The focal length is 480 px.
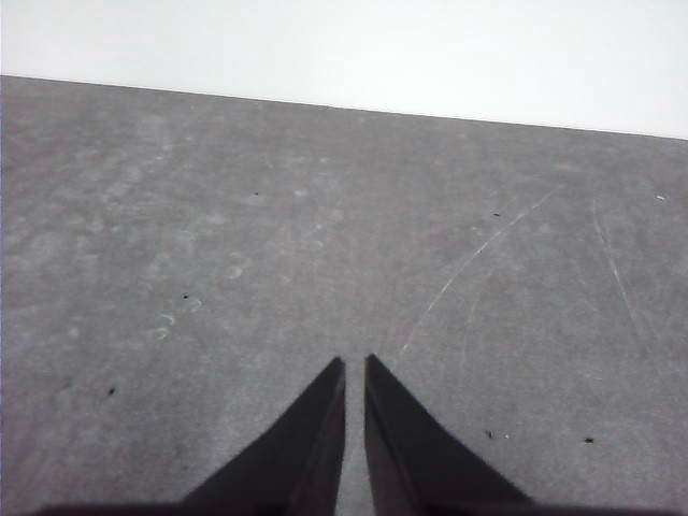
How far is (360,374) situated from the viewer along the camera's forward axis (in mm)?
276

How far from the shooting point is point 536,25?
60.6 cm

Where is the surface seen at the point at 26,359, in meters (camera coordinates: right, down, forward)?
(-0.176, 0.056, 0.263)

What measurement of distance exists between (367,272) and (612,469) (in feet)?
0.629

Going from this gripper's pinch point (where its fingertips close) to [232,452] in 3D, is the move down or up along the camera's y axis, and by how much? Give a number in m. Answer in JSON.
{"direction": "down", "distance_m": 0.062}

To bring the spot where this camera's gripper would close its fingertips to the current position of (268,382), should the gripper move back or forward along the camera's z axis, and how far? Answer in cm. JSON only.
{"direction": "forward", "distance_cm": 14.2}

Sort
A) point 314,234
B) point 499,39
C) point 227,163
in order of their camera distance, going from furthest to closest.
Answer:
1. point 499,39
2. point 227,163
3. point 314,234

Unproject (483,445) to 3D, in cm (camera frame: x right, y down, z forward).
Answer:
(6.5, 9.5, 24.4)

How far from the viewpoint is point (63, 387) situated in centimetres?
25.0

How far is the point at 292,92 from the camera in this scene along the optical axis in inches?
26.48

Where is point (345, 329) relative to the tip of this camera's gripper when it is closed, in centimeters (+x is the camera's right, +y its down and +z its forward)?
(-0.5, 1.7, 18.3)

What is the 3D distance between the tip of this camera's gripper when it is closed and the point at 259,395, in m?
0.150

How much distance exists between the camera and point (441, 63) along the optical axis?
63.9cm

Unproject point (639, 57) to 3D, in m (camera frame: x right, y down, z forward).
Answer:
(0.364, -0.253, 0.617)

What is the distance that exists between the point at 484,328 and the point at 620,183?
0.337m

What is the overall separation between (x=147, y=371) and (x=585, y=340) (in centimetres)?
26.9

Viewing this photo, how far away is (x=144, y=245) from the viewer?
0.363m

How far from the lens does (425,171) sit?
1.722ft

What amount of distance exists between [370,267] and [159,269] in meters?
0.151

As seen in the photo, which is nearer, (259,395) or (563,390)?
(259,395)

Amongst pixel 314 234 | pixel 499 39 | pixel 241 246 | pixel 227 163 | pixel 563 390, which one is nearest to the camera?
pixel 563 390

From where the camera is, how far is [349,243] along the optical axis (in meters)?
0.391

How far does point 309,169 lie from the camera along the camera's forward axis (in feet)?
1.659

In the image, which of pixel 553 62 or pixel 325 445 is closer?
pixel 325 445

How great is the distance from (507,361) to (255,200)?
259 mm

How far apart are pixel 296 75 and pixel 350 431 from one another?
21.21 inches

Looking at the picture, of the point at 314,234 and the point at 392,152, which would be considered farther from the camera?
the point at 392,152
